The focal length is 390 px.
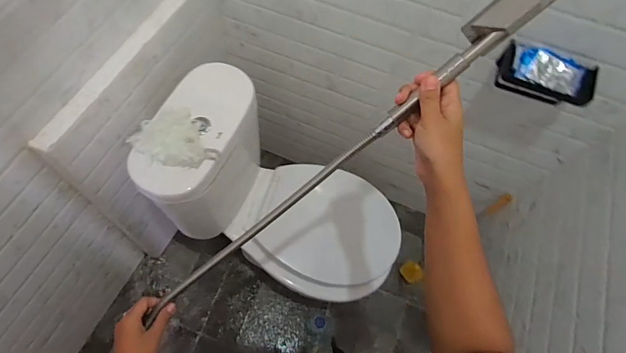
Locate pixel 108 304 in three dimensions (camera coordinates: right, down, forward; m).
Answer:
(-0.752, 0.471, 1.354)

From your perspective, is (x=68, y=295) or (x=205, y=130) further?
(x=68, y=295)

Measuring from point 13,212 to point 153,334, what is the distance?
0.450 meters

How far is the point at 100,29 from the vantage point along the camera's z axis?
2.429 ft

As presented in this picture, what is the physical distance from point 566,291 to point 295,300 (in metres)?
0.876

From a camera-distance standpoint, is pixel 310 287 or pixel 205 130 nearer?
pixel 205 130

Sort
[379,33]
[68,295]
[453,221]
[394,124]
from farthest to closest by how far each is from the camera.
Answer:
[68,295]
[379,33]
[394,124]
[453,221]

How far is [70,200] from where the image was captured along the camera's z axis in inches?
35.11

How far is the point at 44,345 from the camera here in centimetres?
106.8

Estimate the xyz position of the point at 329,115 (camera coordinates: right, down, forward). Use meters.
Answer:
(0.052, -0.209, 1.349)

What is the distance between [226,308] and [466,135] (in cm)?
104.4

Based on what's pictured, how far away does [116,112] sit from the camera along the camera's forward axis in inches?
32.60

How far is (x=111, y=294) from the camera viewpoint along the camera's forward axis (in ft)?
4.390

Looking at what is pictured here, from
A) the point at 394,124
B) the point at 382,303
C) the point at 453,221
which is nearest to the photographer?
the point at 453,221

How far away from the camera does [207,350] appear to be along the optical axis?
1374 mm

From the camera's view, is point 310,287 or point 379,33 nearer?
point 379,33

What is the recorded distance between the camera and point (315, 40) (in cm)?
107.1

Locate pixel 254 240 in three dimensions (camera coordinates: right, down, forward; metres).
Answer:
(-0.170, 0.185, 1.101)

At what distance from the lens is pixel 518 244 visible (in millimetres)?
1167

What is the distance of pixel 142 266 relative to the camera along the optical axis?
57.15 inches

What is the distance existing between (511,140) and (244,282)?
1.027 metres

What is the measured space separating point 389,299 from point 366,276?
40.4cm

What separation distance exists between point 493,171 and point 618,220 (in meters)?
0.459
